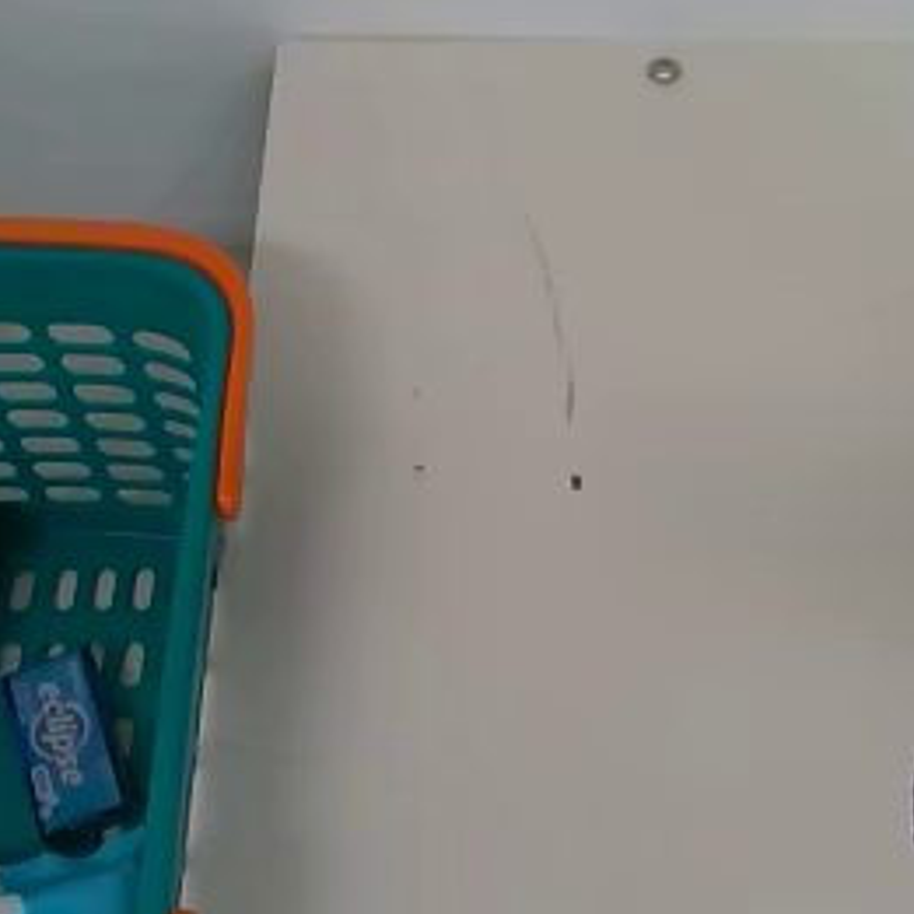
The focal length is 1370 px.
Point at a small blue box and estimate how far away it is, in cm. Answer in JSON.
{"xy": [54, 709], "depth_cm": 58.0}
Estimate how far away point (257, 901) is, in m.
0.433
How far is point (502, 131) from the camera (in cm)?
57.3
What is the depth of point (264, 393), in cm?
51.7
